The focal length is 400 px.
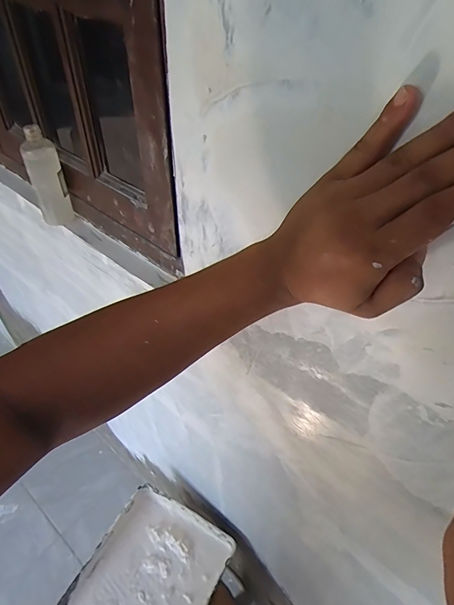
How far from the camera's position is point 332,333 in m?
0.367

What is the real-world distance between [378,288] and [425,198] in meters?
0.062

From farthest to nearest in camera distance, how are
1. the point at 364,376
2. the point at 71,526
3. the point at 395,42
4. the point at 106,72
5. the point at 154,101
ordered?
1. the point at 71,526
2. the point at 106,72
3. the point at 154,101
4. the point at 364,376
5. the point at 395,42

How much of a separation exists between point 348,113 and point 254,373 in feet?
1.086

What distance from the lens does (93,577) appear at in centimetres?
87.6

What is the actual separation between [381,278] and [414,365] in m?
0.118

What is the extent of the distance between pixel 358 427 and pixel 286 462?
7.46 inches

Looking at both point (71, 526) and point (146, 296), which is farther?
point (71, 526)

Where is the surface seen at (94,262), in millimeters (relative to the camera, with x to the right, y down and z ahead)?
(-217, -65, 647)

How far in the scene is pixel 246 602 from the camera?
1.215 m

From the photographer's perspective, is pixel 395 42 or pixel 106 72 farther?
pixel 106 72

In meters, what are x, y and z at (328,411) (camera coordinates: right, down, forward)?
(0.111, 0.119, 0.432)

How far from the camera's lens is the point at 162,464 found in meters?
1.170

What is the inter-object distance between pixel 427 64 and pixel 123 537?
1.058 meters

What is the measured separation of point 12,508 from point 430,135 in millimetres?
1649

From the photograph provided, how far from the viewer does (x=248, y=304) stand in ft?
0.973

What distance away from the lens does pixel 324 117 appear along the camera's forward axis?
0.265m

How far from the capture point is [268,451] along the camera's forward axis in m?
0.593

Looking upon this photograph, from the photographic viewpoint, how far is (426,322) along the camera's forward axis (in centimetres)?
29.6

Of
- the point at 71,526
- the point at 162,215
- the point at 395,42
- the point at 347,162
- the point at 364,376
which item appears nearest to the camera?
the point at 395,42

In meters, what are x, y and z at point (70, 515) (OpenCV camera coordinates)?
(-0.552, 0.750, 1.394)

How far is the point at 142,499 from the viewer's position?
0.983 meters

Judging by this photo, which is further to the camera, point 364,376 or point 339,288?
point 364,376
